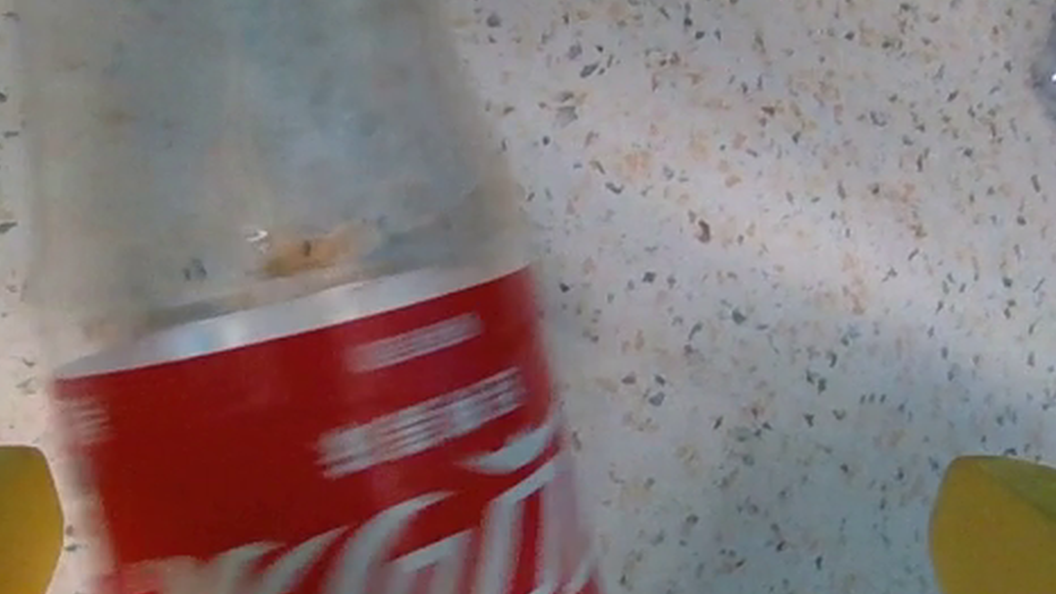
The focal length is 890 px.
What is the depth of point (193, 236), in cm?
14.3
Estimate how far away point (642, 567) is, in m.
0.163
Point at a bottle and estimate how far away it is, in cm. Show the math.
Position in the image: (277, 264)
Edges: (35, 222), (482, 125)
Size in the image = √((482 - 35)² + (222 - 125)²) = 457 px
Real size ≈ 7.6 cm
Distance from the camera = focal length · real size / size in the image = 890 · 7.6 / 457 = 14.8 cm
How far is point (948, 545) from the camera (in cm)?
9.1
